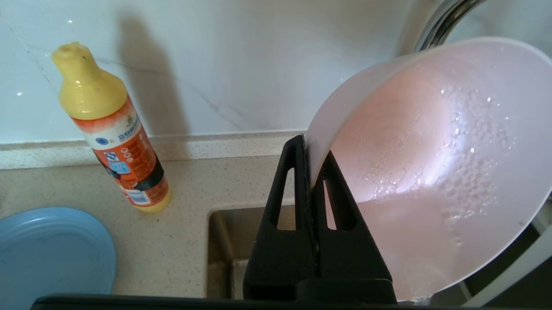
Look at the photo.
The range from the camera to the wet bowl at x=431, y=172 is 17.0cm.
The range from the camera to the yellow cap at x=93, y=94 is 25.6cm.
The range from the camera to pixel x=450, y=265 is 15.5cm.
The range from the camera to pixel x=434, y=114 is 15.4cm.
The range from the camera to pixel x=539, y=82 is 12.7cm.
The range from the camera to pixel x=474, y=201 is 16.2cm.
